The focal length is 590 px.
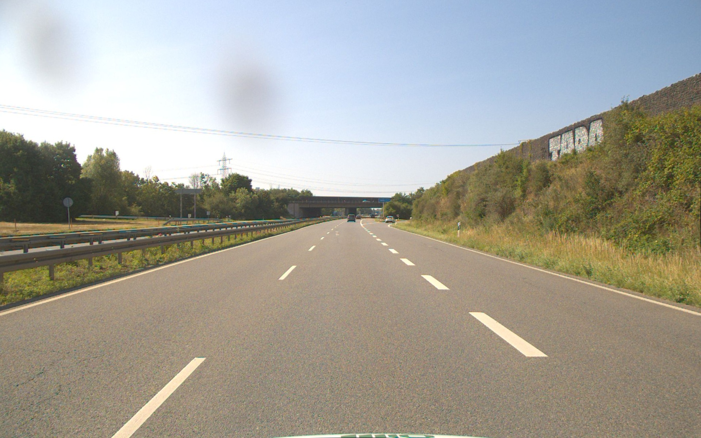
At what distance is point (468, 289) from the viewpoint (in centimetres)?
1235

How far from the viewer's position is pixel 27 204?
70846 millimetres

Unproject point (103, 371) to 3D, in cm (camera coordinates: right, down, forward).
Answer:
(-245, 144, 572)

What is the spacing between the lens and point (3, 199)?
6902 cm

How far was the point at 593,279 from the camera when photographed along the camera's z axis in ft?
49.0

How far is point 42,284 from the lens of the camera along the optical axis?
11.8m

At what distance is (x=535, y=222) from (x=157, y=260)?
65.5ft

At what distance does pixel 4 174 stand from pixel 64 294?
7079 cm

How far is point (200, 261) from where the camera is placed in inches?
728

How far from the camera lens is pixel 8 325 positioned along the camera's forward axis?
794 centimetres

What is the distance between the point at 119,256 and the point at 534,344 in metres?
13.8

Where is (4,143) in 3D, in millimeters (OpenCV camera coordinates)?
(-42923, -8416, 71939)

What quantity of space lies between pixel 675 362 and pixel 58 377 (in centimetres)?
620

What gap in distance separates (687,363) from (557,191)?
26.4 metres

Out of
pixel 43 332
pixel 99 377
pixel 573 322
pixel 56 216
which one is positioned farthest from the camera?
pixel 56 216

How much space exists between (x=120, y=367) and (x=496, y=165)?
46780mm

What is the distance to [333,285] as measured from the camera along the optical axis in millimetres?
12733

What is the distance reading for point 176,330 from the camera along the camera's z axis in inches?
300

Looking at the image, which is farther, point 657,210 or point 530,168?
point 530,168

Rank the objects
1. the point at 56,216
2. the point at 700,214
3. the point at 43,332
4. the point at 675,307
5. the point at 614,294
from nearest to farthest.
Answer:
the point at 43,332 → the point at 675,307 → the point at 614,294 → the point at 700,214 → the point at 56,216

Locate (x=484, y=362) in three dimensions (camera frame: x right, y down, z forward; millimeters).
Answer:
(1349, 1471, 6196)

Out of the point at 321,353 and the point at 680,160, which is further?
the point at 680,160

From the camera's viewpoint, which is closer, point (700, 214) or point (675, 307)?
point (675, 307)
